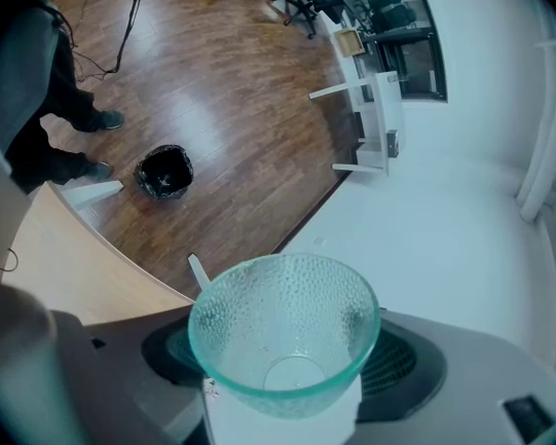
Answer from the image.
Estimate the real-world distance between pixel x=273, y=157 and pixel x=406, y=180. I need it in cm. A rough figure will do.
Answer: It's about 160 cm.
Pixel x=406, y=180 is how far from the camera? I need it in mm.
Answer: Pixel x=406, y=180 sits about 1518 mm away.
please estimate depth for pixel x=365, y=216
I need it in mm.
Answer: 1461 mm or so.
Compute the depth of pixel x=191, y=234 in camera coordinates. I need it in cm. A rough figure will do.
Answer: 105 cm or so.
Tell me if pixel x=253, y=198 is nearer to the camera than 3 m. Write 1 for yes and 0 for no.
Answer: 1
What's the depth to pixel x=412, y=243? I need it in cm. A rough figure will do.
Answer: 103 cm, roughly.
